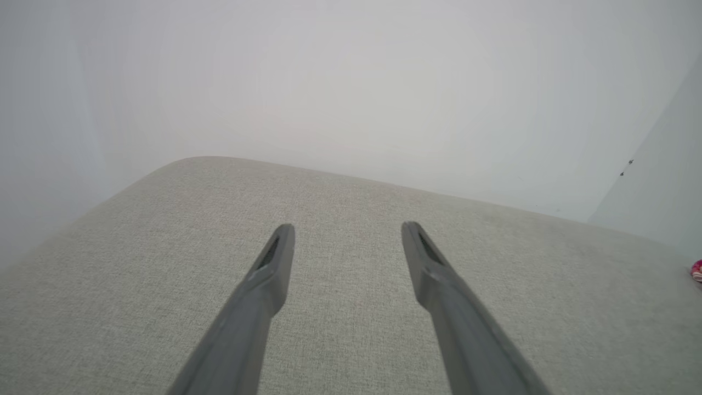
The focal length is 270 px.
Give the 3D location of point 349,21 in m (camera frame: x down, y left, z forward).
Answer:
(-0.319, -0.001, 0.518)

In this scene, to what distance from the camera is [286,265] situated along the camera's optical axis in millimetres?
90

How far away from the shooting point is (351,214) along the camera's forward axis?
37.2cm

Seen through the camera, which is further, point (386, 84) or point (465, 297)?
point (386, 84)

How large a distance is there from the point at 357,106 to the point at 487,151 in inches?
13.07

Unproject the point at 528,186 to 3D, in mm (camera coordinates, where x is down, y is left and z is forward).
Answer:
(0, -464, 689)

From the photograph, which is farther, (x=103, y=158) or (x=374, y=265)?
(x=103, y=158)

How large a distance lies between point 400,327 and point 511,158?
584 mm

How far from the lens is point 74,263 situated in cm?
24.4

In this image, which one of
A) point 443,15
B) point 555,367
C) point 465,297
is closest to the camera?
point 465,297

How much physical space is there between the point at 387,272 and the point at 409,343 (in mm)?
74

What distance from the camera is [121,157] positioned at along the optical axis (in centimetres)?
65.5

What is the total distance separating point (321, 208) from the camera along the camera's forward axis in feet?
1.227

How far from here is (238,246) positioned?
287 millimetres

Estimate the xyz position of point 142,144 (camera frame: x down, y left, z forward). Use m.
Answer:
(-0.102, 0.498, 0.638)

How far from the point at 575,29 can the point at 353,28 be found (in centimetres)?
44.5

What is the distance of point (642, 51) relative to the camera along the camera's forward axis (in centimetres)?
53.7

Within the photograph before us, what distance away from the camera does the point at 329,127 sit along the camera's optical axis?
0.620m

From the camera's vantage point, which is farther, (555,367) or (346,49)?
(346,49)

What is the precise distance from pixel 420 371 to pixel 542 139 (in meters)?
0.641

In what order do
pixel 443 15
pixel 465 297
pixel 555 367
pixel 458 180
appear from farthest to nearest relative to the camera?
pixel 458 180
pixel 443 15
pixel 555 367
pixel 465 297

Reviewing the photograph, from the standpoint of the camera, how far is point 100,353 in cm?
18.0

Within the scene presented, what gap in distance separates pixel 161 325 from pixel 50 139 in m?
0.680
